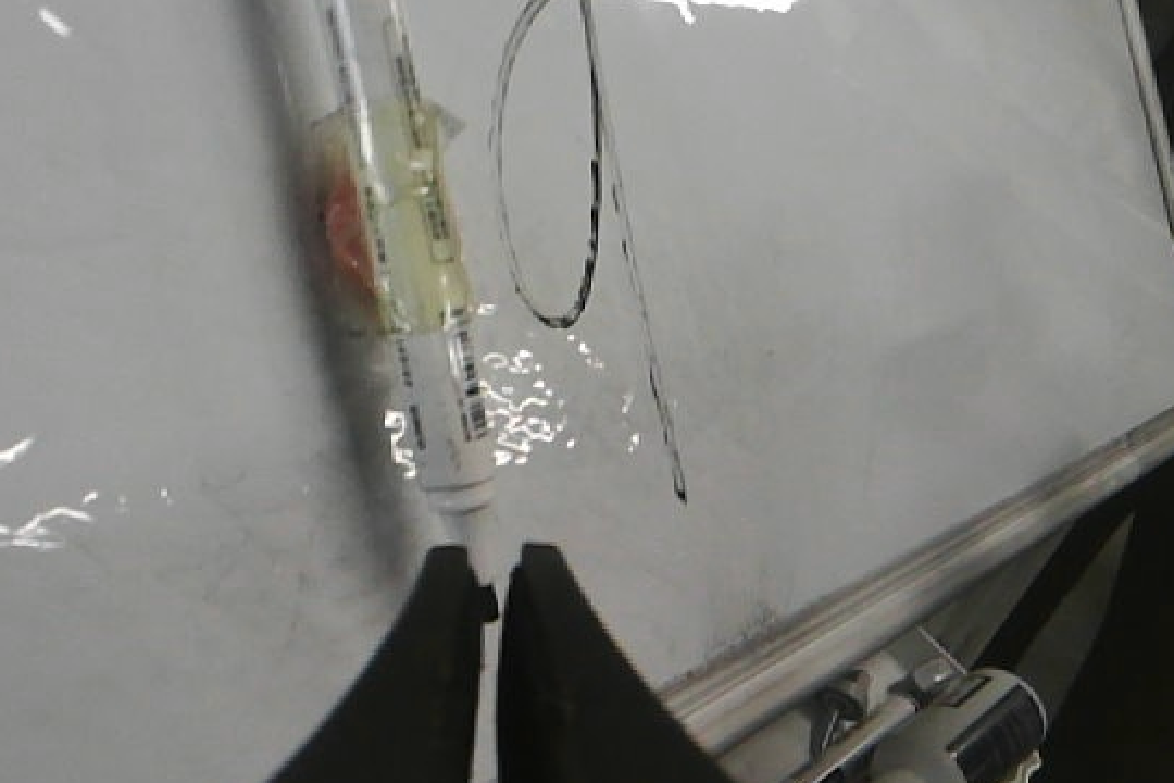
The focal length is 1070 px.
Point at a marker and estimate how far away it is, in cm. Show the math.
Pixel: (390, 131)
Edges: (358, 205), (445, 187)
Apparent span = √((445 − 358)² + (205 − 187)²) = 89 px
True span ≈ 1.6 cm
Distance from the camera = focal length × true span ÷ apparent span = 1070 × 1.6 ÷ 89 = 19.2 cm
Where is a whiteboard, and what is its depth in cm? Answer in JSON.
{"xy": [118, 529], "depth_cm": 17.1}
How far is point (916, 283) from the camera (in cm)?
36.8
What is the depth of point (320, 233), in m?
0.20
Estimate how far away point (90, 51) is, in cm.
18.0
